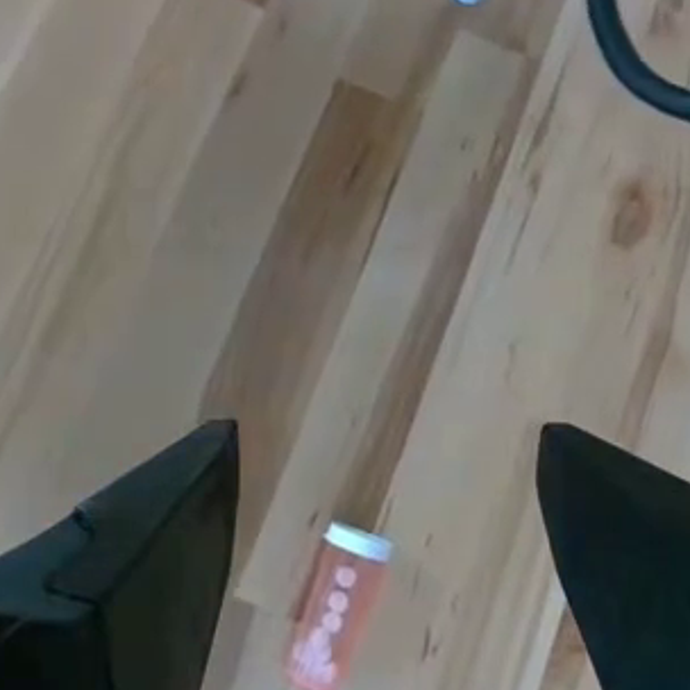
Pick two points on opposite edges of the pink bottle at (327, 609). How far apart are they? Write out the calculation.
Actual size ≈ 2.8 cm
Edges: (301, 601), (366, 623)
Size in the image = √((366 - 301)² + (623 - 601)²) = 69 px
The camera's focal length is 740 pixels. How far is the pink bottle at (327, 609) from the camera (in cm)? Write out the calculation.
Depth = focal length · actual size / size in the image = 740 · 2.8 / 69 = 30.0 cm
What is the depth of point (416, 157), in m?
0.342
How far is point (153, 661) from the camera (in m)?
0.068
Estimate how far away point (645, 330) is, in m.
0.338
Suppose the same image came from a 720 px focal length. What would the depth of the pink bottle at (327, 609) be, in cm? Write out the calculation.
Depth = focal length · actual size / size in the image = 720 · 2.8 / 69 = 29.2 cm
